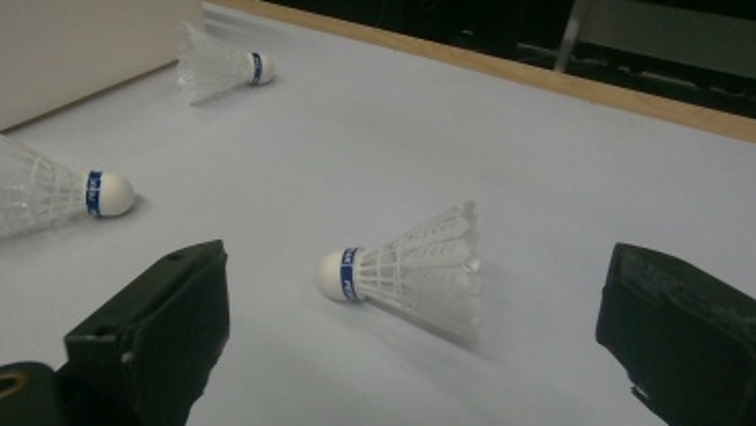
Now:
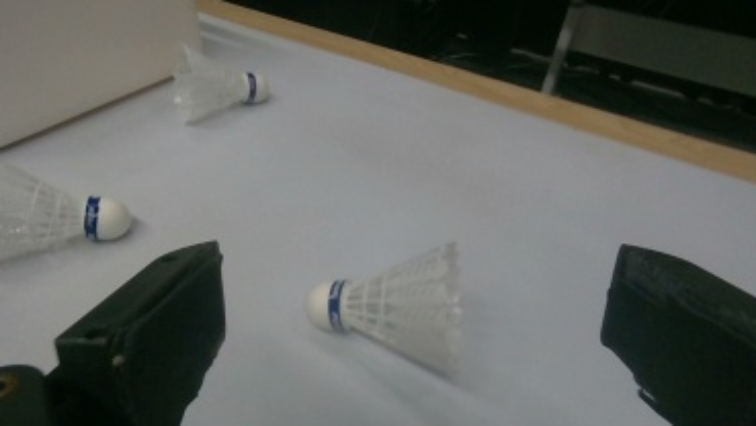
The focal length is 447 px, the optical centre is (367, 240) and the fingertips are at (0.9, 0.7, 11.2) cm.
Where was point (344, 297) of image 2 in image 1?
[357, 263]
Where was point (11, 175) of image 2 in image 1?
[9, 147]
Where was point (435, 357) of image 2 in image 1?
[456, 321]
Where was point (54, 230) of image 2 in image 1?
[55, 206]
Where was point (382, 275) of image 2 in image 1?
[396, 239]
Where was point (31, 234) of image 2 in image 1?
[32, 211]
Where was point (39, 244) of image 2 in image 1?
[41, 221]
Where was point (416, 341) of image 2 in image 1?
[436, 304]
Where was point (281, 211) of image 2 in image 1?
[289, 186]
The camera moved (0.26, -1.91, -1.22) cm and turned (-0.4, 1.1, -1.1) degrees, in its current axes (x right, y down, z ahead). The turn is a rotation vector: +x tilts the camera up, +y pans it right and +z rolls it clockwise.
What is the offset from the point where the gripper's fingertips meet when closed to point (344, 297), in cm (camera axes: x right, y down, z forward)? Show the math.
Match in image 1: (357, 263)
Lens distortion: small
With the camera's turn undone = (357, 263) rotated by (0.4, -1.1, 1.1) degrees = (348, 260)
Shift in y = 260 - 297 = -37 px
Pixels from centre = 260 - 240 = 20 px
Depth = (focal length * move down - pixels from centre * move ahead) / shift = (447 * (-1.91) - 20 * (-1.22)) / (-37) = (-853.77 - (-24.4)) / (-37) = -829.37 / (-37) = 22.4 cm
Right of the camera = (x - centre x) * depth / focal length = (344 - 367) * 22.4 / 447 = -1.2 cm
Down from the camera = (y - centre y) * depth / focal length = (297 - 240) * 22.4 / 447 = 2.9 cm
Offset = (right, down, depth) - fingertips = (-1.2, 2.9, 22.4) - (0.9, 0.7, 11.2) = (-2.1, 2.2, 11.2) cm
Is that point where the fingertips would close? no
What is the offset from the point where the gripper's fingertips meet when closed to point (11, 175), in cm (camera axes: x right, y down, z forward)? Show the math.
Match in image 1: (9, 147)
Lens distortion: small
With the camera's turn undone = (9, 147) rotated by (0.4, -1.1, 1.1) degrees = (-4, 135)
Shift in y = 135 - 175 = -40 px
Pixels from centre = 135 - 240 = -105 px
Depth = (focal length * move down - pixels from centre * move ahead) / shift = (447 * (-1.91) - (-105) * (-1.22)) / (-40) = (-853.77 - 128.1) / (-40) = -981.87 / (-40) = 24.5 cm
Right of the camera ~ -19.8 cm
Down from the camera ~ -3.7 cm
Offset = (right, down, depth) - fingertips = (-19.8, -3.7, 24.5) - (0.9, 0.7, 11.2) = (-20.7, -4.4, 13.3) cm
Is that point where the fingertips would close? no
